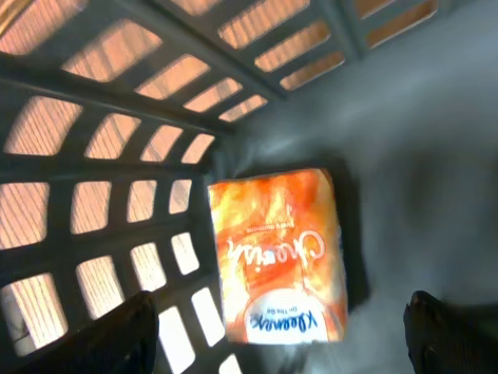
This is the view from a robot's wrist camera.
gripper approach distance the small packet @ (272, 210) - 57 millimeters.
